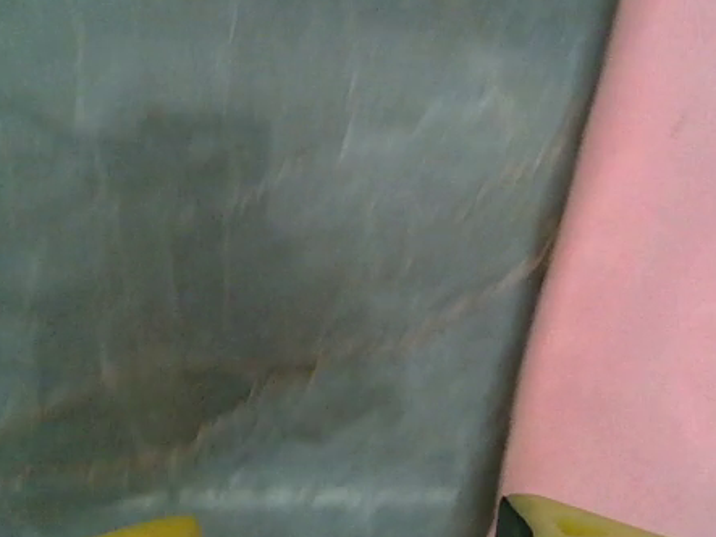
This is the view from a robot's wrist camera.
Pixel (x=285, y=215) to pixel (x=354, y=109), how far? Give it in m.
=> 0.023 m
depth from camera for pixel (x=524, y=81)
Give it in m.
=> 0.122 m
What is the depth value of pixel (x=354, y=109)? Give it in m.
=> 0.115 m
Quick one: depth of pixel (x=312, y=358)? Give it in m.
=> 0.119 m
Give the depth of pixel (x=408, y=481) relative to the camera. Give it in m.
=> 0.128 m
